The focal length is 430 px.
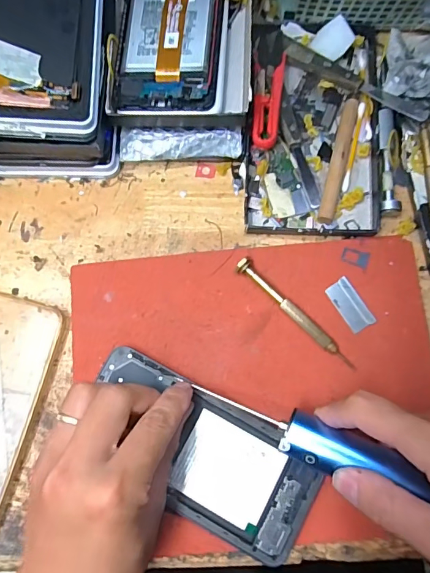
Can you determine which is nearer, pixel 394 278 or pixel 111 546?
pixel 111 546

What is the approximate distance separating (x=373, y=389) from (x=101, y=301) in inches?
8.00

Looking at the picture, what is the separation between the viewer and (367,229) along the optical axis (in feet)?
1.038

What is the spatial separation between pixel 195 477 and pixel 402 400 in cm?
17.6

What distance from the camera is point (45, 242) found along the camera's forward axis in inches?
13.01

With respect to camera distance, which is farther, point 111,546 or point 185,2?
point 185,2

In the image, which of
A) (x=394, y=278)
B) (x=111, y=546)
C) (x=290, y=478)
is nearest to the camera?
(x=111, y=546)

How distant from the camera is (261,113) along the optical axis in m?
0.321

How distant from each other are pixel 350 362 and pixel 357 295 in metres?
0.048

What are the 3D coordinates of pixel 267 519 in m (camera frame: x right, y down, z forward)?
(0.034, 0.150, 0.278)

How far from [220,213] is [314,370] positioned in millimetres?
136

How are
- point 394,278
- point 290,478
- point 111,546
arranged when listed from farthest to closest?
point 394,278, point 290,478, point 111,546

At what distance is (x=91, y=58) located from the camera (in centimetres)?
29.6

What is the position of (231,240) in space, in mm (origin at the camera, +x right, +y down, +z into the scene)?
(13, -35, 328)

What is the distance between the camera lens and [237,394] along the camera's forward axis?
30.2 cm

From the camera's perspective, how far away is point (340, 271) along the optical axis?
1.038ft

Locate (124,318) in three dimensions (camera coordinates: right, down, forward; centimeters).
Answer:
(-6.6, 2.3, 31.4)

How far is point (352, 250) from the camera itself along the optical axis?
0.317 meters

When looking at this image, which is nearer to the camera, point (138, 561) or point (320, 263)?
point (138, 561)

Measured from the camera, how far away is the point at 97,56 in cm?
29.9

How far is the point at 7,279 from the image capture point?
325 mm

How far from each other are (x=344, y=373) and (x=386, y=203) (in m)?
0.128

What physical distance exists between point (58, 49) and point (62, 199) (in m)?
0.104
